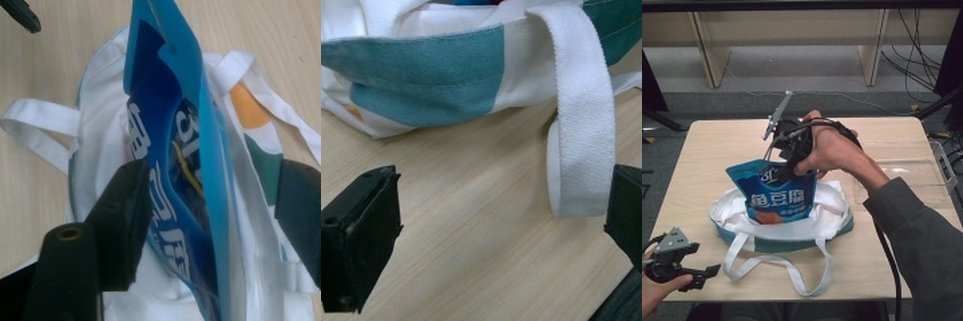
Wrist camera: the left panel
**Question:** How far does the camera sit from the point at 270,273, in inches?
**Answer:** 10.1 inches

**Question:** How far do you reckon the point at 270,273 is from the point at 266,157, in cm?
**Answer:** 11.2 centimetres

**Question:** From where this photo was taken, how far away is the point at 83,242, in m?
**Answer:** 0.065 metres

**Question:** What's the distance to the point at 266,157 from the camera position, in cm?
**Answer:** 28.9 centimetres

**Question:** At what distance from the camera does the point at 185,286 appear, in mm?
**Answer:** 253 millimetres

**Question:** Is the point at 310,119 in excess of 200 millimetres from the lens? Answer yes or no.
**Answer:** Yes

